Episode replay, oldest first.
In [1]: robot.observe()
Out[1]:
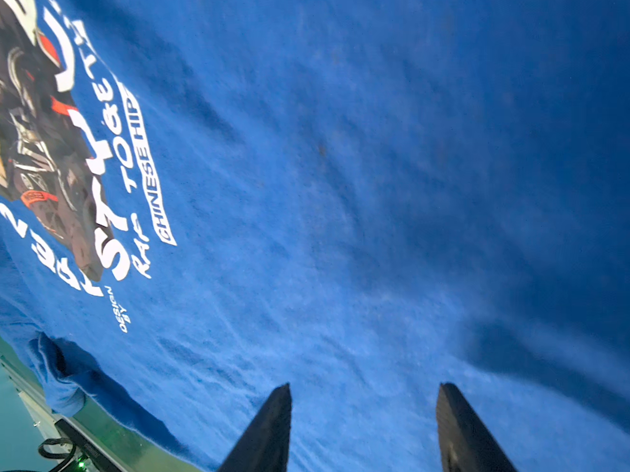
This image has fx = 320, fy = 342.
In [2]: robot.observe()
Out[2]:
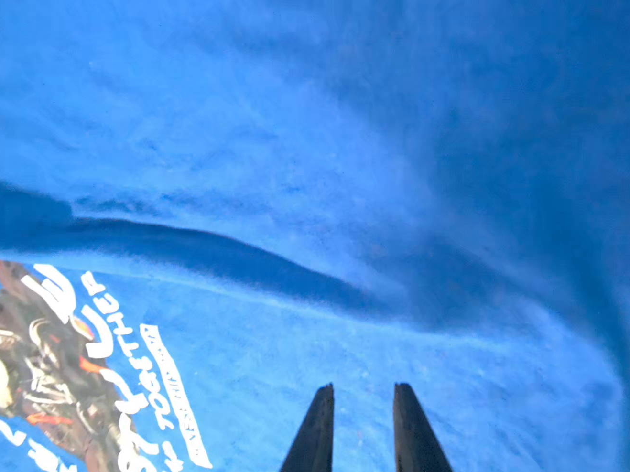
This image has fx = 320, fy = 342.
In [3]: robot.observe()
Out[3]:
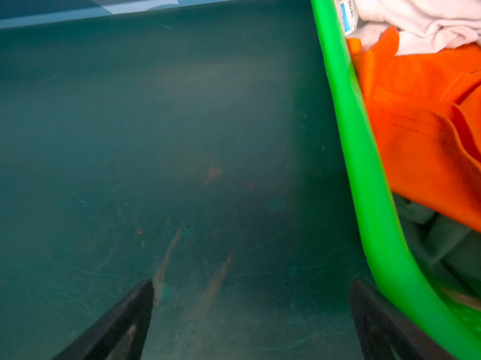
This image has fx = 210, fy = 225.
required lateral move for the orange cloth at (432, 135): right
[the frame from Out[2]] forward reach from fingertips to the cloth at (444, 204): 4 cm
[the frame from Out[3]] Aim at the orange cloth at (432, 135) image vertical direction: up
